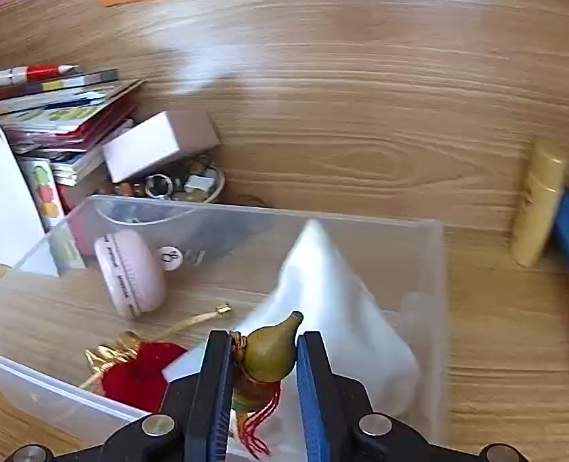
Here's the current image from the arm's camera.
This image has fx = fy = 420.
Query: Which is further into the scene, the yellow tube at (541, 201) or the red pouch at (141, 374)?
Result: yellow tube
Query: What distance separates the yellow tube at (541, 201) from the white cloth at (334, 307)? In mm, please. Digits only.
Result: 216
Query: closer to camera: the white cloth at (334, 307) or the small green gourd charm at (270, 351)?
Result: small green gourd charm
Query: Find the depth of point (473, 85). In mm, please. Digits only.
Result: 291
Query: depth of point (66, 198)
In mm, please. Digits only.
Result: 303
